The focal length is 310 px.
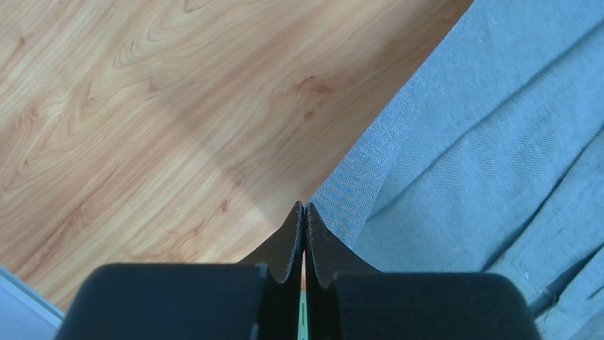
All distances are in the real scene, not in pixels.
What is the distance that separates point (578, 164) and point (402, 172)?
137 millimetres

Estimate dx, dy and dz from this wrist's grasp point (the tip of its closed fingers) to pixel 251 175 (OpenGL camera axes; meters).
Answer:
(-0.041, 0.017, -0.084)

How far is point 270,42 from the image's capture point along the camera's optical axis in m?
0.207

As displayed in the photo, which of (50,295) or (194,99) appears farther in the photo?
(50,295)

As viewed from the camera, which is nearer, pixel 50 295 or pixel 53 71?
pixel 53 71

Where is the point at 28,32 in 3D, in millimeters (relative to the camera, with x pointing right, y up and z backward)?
(-184, 93, -201)

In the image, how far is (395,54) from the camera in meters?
0.211

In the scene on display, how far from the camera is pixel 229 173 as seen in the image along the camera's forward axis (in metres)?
0.232

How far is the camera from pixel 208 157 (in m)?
0.229

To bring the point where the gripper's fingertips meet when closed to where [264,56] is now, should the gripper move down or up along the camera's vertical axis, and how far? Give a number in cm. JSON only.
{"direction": "up", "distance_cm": 9.8}

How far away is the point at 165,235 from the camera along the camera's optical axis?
0.246m

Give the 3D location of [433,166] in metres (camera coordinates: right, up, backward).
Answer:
(0.096, 0.004, -0.229)

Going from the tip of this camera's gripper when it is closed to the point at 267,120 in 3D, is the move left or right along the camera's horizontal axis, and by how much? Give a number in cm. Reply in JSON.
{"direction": "left", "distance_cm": 2.7}

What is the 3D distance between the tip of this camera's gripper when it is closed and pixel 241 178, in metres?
0.099

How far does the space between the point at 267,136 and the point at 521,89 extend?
0.185 metres

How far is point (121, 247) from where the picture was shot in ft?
0.812

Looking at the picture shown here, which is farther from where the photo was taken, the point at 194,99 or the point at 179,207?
the point at 179,207

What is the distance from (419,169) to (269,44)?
0.463 ft

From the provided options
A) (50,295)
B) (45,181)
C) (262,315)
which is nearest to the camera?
(262,315)

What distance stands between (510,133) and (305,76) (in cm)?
15.6

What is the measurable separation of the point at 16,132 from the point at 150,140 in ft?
0.313

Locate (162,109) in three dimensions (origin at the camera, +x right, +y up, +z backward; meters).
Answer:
(-0.103, 0.045, -0.218)

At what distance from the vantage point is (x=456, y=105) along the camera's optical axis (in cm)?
21.7

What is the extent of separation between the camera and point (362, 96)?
0.218 meters

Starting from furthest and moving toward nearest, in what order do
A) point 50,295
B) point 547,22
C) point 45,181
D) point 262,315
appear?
point 50,295 → point 45,181 → point 547,22 → point 262,315

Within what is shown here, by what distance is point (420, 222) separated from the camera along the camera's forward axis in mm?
241

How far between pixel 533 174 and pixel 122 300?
0.278m
